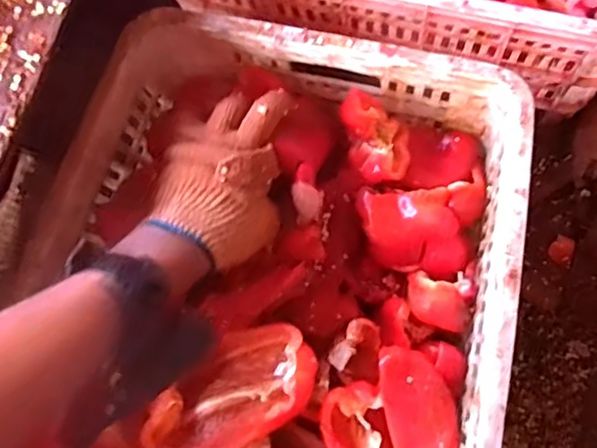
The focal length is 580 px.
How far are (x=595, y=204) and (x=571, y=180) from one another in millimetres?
40

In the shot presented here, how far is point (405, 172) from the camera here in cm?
53.2

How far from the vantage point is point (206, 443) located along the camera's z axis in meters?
0.48

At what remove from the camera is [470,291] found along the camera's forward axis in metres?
0.51

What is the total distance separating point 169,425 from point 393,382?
0.546 feet

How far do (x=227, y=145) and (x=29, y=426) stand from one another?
22.6cm

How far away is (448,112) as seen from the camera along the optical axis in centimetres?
53.7

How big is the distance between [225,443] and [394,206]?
0.22 m

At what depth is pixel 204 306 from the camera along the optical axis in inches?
19.90

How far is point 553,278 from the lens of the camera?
0.68 metres

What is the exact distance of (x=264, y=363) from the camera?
1.634 feet

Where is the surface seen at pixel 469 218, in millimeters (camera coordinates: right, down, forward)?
(161, -6, 532)

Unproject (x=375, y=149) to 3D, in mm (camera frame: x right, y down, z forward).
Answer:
(73, -70, 528)

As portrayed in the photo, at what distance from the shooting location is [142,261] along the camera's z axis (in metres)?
0.42

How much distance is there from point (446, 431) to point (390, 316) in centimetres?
10.1

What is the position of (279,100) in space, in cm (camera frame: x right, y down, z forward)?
(-1.4, -10.9, 50.2)

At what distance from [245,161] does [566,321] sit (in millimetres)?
442

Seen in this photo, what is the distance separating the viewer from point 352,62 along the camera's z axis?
490 millimetres
